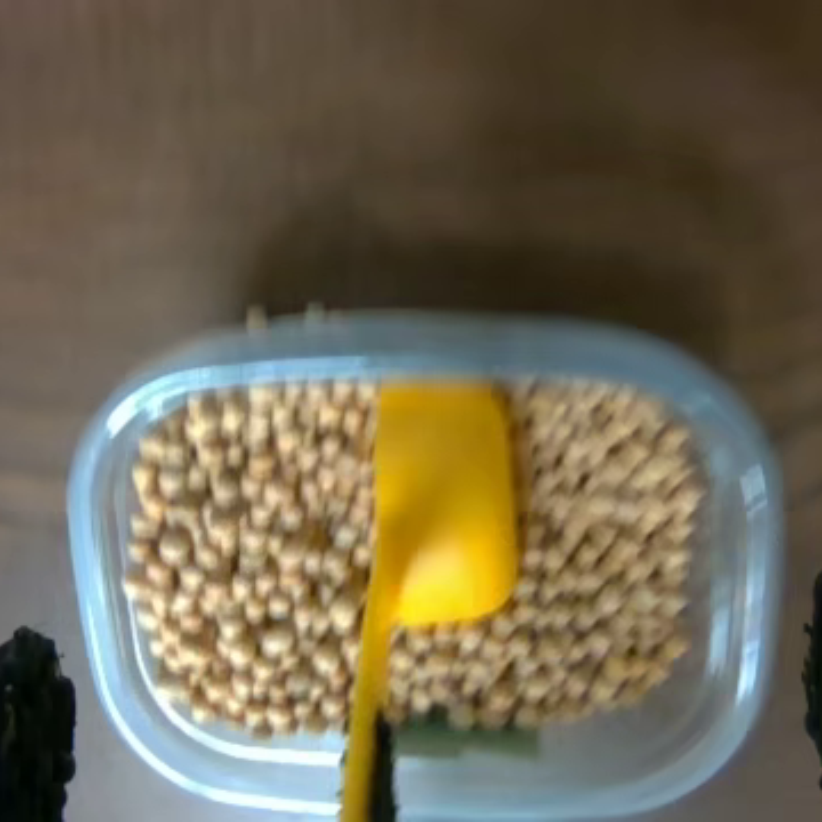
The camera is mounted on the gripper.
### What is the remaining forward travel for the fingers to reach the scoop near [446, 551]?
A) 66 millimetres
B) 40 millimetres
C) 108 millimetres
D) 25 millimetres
A

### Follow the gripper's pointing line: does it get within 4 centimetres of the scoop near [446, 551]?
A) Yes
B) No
A

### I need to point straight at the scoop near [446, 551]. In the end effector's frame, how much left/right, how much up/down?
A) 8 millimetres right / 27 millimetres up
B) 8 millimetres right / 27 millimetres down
B

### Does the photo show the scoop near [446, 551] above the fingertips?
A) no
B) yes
B

